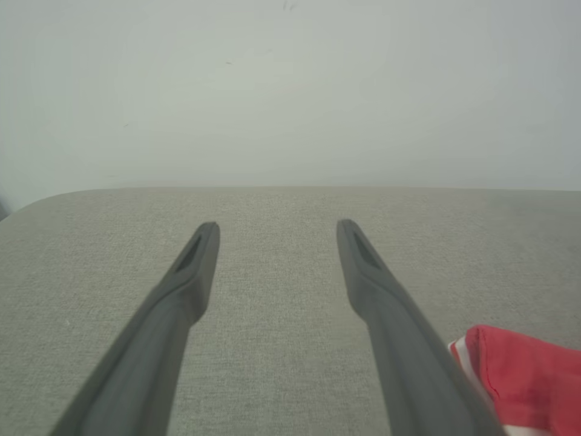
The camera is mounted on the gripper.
camera depth of the point at [371, 29] ... 51.1 centimetres.
camera depth of the point at [164, 25] ... 49.5 centimetres.
viewer distance to the point at [193, 86] ... 55.3 centimetres.
